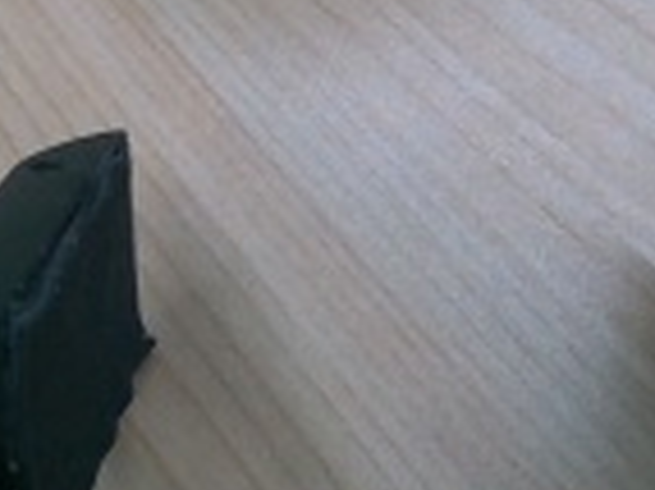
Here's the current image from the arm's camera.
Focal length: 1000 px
* **more distant: the spot at (84,396) or the spot at (629,332):** spot at (629,332)
* **nearest to cam (the spot at (80,396)|the spot at (171,130)):** spot at (80,396)
* **the spot at (474,176) camera depth (centimetres):** 11.5
* **measured depth of the spot at (519,318) (centimetres):** 10.9
